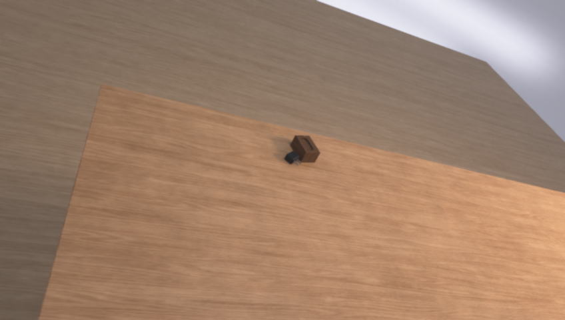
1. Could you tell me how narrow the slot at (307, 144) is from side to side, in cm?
2.4 cm
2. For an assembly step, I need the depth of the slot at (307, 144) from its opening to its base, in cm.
0.5 cm
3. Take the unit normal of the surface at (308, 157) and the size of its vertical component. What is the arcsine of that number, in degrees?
0°
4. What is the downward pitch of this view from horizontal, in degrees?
35°
